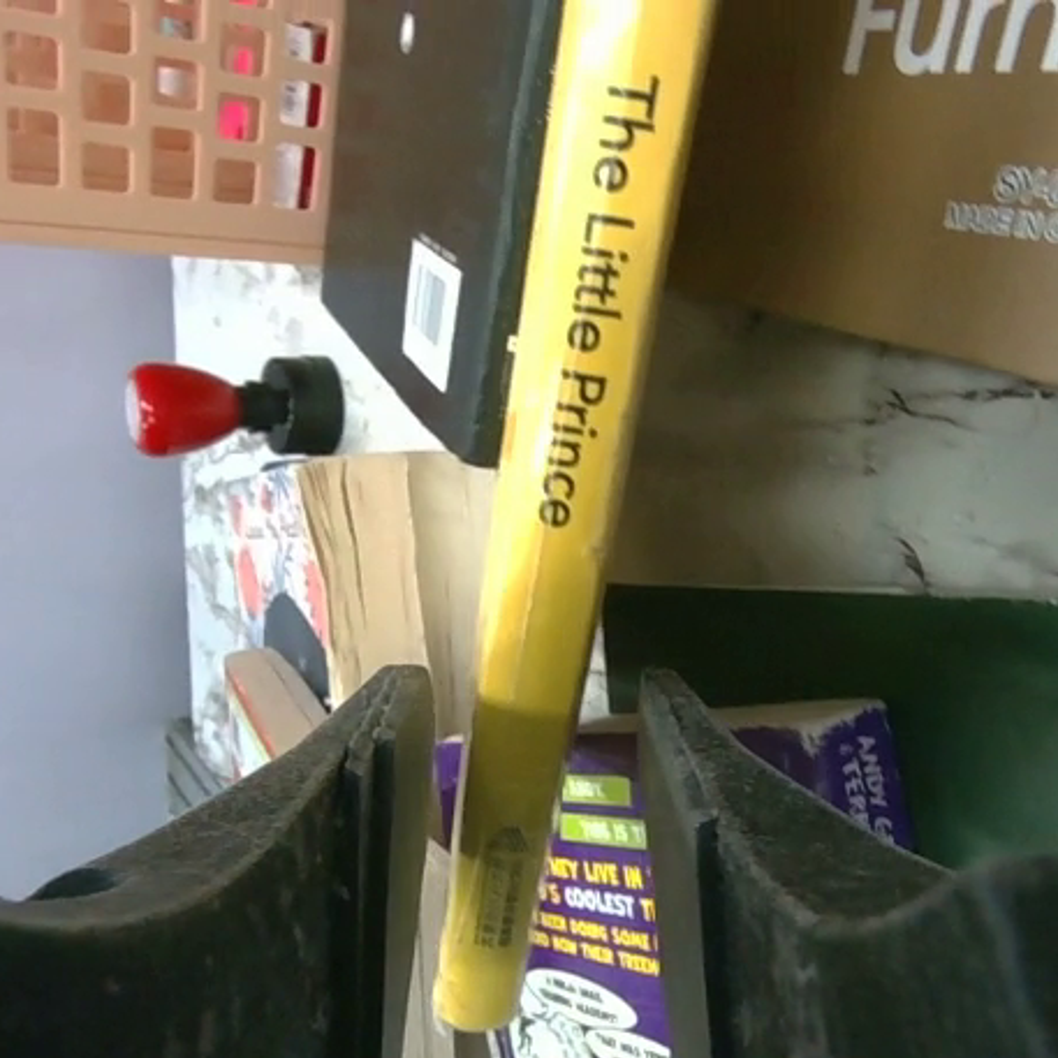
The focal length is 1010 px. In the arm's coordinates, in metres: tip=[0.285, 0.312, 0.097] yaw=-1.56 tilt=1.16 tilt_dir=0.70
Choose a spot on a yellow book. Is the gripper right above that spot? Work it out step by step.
Yellow book: at (524, 654)
Where the gripper would land: (843, 644)
Offset right in the image ≈ 0.018 m (as if seen from straight overhead; perspective puts the point's pixel left of the landing spot)
Offset up in the image ≈ 0.009 m
Image right, in the arm's axes = (cos(yaw), sin(yaw)) = (cos(-1.56), sin(-1.56)) = (0.011, -1.000)
Image up, in the arm's axes = (-sin(yaw), cos(yaw)) = (1.000, 0.011)
Move = offset right × image right + offset up × image up = 0.018 × (0.011, -1.000) + 0.009 × (1.000, 0.011) = (0.009, -0.018) m
New position = tip + move = (0.285, 0.312) + (0.009, -0.018) = (0.294, 0.294) m
Length of the move = √(0.009² + (-0.018)²) = 0.02012 m
Lined up (within 0.02 m)? 0.02012 ≥ 0.02, so no
